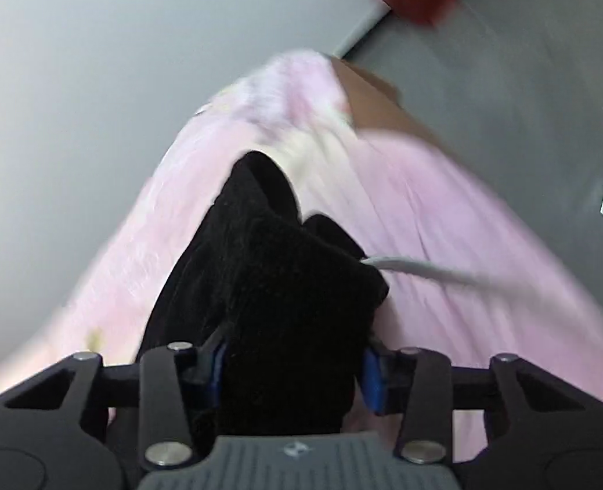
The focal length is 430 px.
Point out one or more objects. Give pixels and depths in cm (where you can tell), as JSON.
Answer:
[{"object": "pants", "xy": [280, 287]}, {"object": "white wall", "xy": [71, 36], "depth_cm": 127.1}, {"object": "pink sheet", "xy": [448, 210]}, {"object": "grey floor", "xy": [594, 65], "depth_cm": 86.9}, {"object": "grey cable", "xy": [448, 275]}]

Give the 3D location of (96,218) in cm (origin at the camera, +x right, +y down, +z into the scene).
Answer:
(-84.6, -10.2, 164.8)

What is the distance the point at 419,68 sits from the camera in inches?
56.10

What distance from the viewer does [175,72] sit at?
4.829 ft

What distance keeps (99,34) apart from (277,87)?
114.9 centimetres

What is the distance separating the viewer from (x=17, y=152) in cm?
139.8

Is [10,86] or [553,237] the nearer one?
[553,237]

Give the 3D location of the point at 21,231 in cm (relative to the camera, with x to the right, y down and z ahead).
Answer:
(-118.3, -4.4, 155.9)

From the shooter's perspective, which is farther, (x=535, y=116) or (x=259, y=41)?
(x=259, y=41)

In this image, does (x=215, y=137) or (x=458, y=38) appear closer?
(x=215, y=137)

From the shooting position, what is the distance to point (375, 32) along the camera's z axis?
5.821 ft

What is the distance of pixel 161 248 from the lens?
1.766ft

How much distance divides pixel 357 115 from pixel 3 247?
1777 millimetres

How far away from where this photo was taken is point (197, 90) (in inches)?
60.48

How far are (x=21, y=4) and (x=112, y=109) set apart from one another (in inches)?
22.22

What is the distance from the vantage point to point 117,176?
1590mm

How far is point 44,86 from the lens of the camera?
1320 mm

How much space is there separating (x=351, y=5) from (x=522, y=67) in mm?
829
